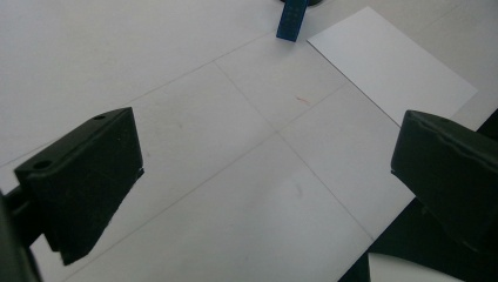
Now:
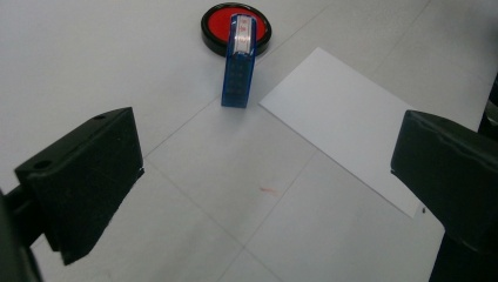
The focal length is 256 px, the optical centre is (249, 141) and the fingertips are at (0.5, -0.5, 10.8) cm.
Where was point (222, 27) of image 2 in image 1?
out of view
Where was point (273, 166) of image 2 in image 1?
[310, 85]
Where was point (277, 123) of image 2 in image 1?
[319, 57]
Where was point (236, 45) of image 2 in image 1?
out of view
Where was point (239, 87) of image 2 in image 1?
[293, 24]
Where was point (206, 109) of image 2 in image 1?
[263, 37]
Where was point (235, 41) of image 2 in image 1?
out of view
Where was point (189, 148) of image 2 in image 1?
[247, 61]
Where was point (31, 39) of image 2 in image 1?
out of view
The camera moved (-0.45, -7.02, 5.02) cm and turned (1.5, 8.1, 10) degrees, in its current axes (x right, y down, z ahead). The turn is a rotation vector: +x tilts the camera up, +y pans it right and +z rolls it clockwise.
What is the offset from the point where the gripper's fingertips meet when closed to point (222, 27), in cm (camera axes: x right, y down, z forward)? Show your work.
In image 1: out of view, so can't triangulate
Depth ≈ 24.3 cm
Right of the camera = (x − centre x) × depth / focal length = (222 − 249) × 24.3 / 256 = -2.6 cm
Down from the camera = (y − centre y) × depth / focal length = (27 − 141) × 24.3 / 256 = -10.8 cm
Offset = (right, down, depth) − fingertips = (-2.6, -10.8, 24.3) − (0.5, -0.5, 10.8) = (-3.1, -10.3, 13.5) cm
If I closed now, would that point be between the fingertips? no
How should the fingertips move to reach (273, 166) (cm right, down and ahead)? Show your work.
In image 1: (310, 85)
Lens distortion: small
Corrected for the turn = (310, 85) rotated by (-1.5, -8.1, -10) degrees = (263, 87)
Disparity in y = 87 − 166 = -79 px
Pixels from centre = 87 − 141 = -54 px
Depth = (focal length × move down − pixels from centre × move ahead) / disparity = (256 × (-7.02) − (-54) × 5.02) / (-79) = (-1797.12 − (-271.08)) / (-79) = -1526.04 / (-79) = 19.3 cm
Right of the camera = (x − centre x) × depth / focal length = (273 − 249) × 19.3 / 256 = 1.8 cm
Down from the camera = (y − centre y) × depth / focal length = (166 − 141) × 19.3 / 256 = 1.9 cm
Offset = (right, down, depth) − fingertips = (1.8, 1.9, 19.3) − (0.5, -0.5, 10.8) = (1.3, 2.4, 8.5) cm
If I closed now, would that point be between the fingertips? no
